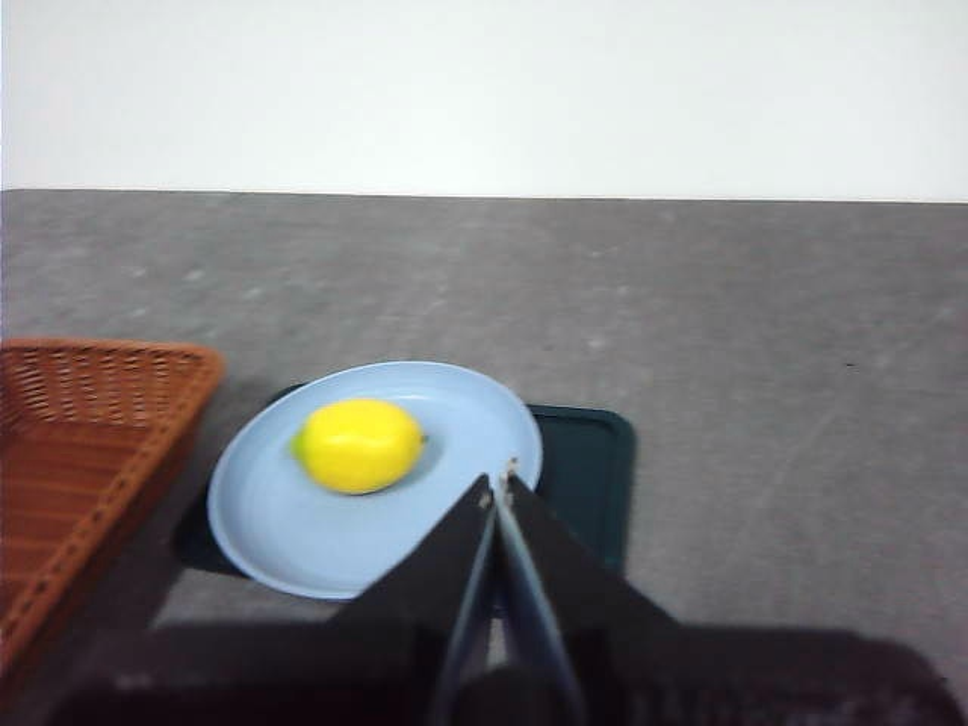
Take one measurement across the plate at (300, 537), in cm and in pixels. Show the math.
Physical size ≈ 19.8 cm
Opposite edges: (225, 553), (501, 386)
Size in the image = √((501 - 225)² + (553 - 386)²) = 323 px
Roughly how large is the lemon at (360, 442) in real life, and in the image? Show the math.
Physical size ≈ 6.6 cm
Opposite edges: (314, 478), (403, 409)
Size in the image = √((403 - 314)² + (478 - 409)²) = 113 px
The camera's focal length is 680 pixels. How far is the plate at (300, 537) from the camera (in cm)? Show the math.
Distance = focal length × physical size / size in the image = 680 × 19.8 / 323 = 41.7 cm
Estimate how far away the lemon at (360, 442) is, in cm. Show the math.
Distance = focal length × physical size / size in the image = 680 × 6.6 / 113 = 39.7 cm
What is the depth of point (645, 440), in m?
0.46
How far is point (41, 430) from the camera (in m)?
0.49
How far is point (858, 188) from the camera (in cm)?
72.1
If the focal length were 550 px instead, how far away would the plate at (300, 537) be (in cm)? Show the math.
Distance = focal length × physical size / size in the image = 550 × 19.8 / 323 = 33.7 cm
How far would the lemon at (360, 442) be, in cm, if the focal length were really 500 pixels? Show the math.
Distance = focal length × physical size / size in the image = 500 × 6.6 / 113 = 29.2 cm
